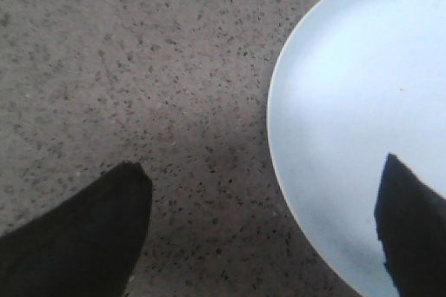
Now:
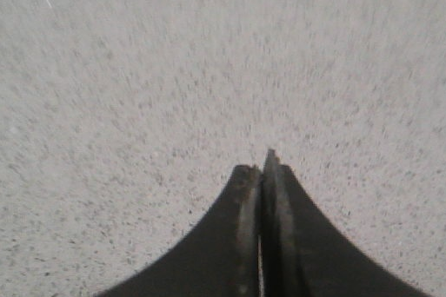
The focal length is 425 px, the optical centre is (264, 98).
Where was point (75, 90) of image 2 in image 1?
out of view
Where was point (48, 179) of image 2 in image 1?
out of view
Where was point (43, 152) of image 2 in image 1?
out of view
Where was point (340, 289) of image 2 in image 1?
on the gripper
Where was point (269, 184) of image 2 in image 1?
on the gripper
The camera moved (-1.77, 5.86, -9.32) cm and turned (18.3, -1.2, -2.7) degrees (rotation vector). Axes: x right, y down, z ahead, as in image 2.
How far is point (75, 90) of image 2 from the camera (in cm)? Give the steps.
Same point in image 1: out of view, so can't triangulate
Depth by eye ≈ 31.5 cm
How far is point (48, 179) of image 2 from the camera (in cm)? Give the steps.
Same point in image 1: out of view, so can't triangulate
Depth by eye ≈ 26.8 cm
